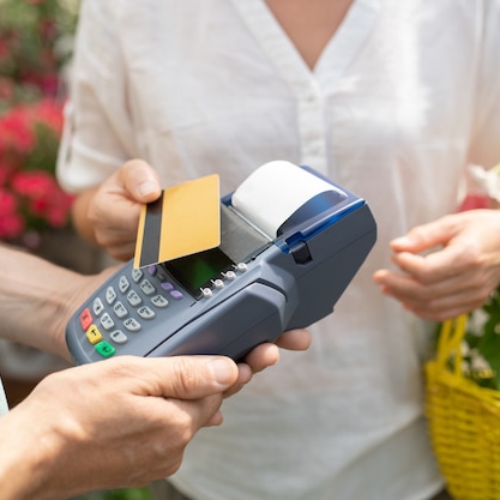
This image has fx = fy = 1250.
farthest of the gold credit card located at x=180, y=222 and the surface at x=379, y=374:
surface at x=379, y=374
range to the credit card terminal located at x=236, y=273 (metres):
0.71
lens-to-receipt paper roll located at x=276, y=194 distance (metres):
0.73
line length the credit card terminal located at x=236, y=273 to the receipt paper roll located at x=276, y=194 (metres):
0.05
deeper object, the surface at x=91, y=170 vs the surface at x=347, y=222:
surface at x=91, y=170
range to the surface at x=461, y=230 (metres):
0.84
